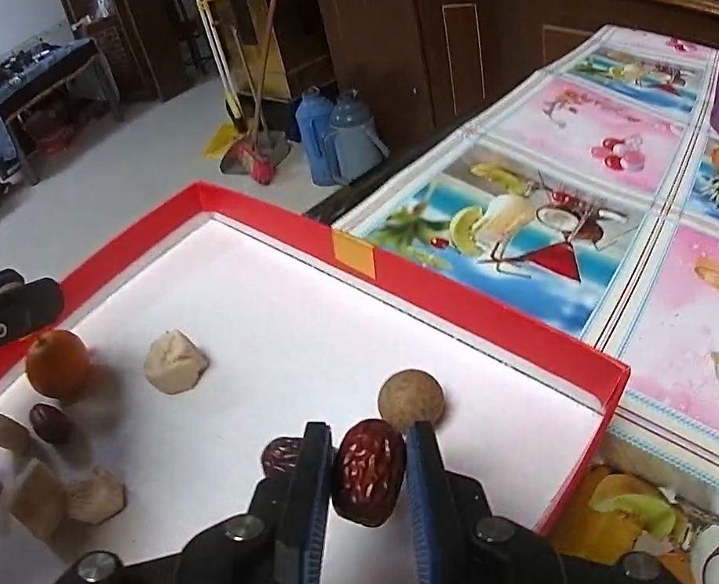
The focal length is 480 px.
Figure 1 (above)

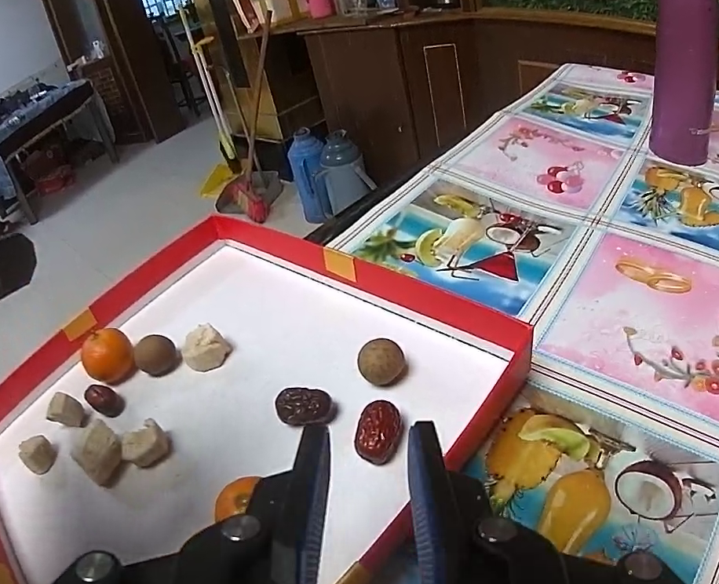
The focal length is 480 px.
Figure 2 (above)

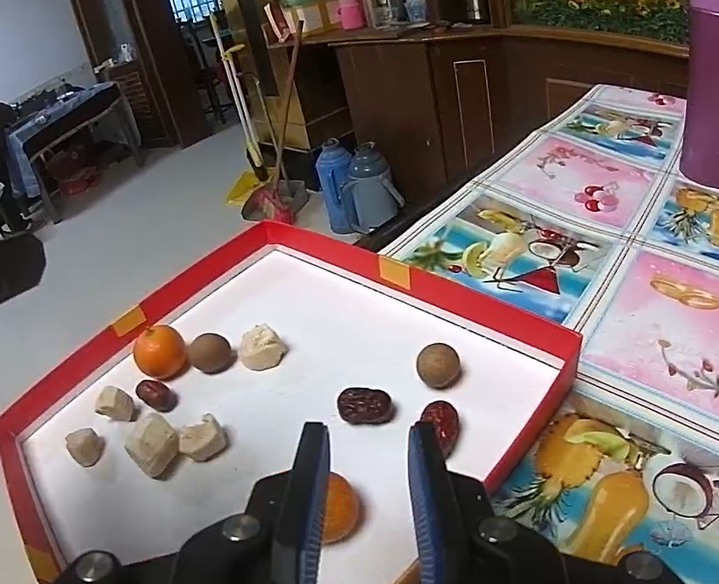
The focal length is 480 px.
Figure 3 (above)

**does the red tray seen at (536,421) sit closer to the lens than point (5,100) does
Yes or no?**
yes

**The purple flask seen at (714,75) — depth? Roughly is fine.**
about 12 inches

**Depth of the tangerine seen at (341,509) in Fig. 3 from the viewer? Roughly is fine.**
about 7 inches

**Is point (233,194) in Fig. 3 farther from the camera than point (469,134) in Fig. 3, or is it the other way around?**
point (233,194) in Fig. 3

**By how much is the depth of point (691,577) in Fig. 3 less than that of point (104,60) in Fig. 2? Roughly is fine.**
115 inches

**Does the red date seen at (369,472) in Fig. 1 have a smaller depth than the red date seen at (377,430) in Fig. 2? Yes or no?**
yes

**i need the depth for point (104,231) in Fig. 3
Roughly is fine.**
about 100 inches

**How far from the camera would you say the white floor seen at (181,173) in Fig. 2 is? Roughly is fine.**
about 105 inches

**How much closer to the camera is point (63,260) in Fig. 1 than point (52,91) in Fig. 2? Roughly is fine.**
42 inches

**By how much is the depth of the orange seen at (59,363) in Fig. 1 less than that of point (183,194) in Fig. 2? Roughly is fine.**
87 inches

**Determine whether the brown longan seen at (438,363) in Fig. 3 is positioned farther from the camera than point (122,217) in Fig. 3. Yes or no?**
no

